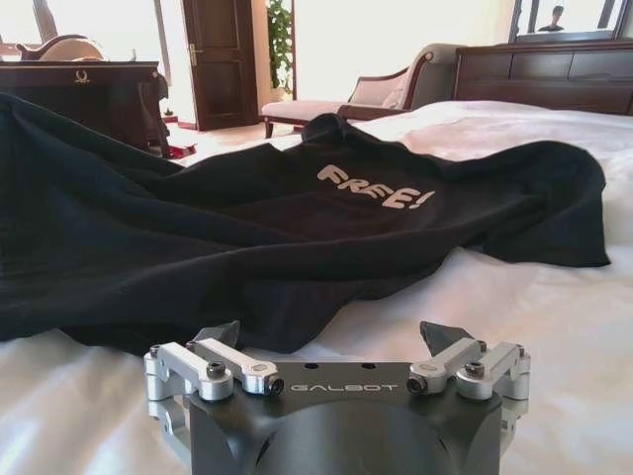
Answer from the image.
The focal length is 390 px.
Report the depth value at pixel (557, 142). About 19.4 in.
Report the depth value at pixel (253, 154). About 19.2 in.
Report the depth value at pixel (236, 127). About 199.2 in.
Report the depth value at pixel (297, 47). About 170.5 in.
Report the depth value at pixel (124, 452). About 7.1 in.
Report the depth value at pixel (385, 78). About 143.6 in.
